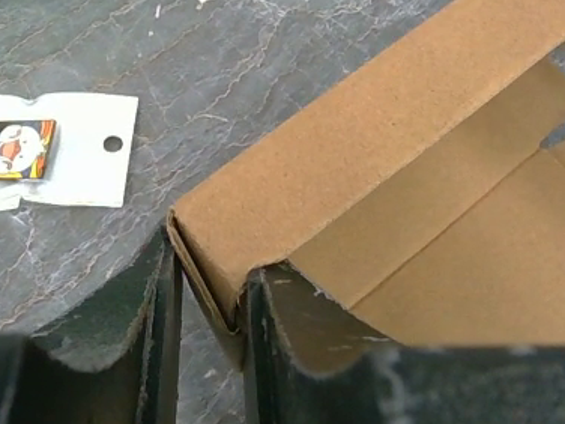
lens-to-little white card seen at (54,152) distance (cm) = 22.4
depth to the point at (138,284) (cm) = 10.0
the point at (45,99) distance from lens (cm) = 23.3
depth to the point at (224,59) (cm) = 25.4
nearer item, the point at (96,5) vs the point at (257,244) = point at (257,244)
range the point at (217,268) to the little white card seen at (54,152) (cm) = 14.3
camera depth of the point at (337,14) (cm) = 26.6
